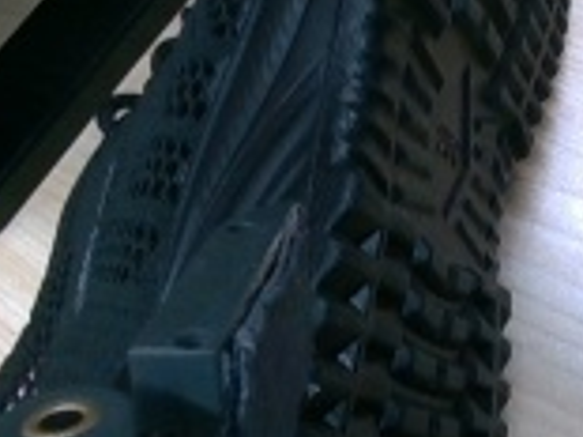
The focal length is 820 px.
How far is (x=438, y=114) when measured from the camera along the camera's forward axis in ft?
0.54

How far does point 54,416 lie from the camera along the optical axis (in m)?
0.07

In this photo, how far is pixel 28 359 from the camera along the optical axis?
18.8 cm

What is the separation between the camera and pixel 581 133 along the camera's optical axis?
0.711ft

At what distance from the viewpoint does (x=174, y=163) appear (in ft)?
0.53

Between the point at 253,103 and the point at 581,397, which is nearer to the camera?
the point at 253,103

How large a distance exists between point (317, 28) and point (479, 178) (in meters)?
0.06

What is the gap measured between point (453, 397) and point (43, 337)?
88 mm

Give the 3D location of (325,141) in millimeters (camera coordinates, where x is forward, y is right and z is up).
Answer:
(139, 6, 13)

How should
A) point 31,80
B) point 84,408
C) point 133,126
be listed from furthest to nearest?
point 31,80
point 133,126
point 84,408

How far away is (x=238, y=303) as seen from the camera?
79 millimetres

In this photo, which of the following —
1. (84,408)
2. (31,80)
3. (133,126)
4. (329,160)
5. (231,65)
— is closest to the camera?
(84,408)

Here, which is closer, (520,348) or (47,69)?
(520,348)

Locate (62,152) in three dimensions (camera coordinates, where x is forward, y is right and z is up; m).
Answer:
(0.275, -0.071, 0.021)

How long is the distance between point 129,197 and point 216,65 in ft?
0.10

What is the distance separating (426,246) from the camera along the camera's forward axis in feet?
0.50

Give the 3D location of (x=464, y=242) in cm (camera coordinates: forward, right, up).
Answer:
(17.3, 3.7, -0.5)

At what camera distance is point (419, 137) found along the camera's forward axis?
6.13 inches

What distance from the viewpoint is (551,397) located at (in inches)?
7.55

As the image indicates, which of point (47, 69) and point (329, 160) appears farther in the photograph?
point (47, 69)

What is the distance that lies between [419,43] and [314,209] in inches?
1.71

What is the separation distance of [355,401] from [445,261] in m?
0.04

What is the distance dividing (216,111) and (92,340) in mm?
48
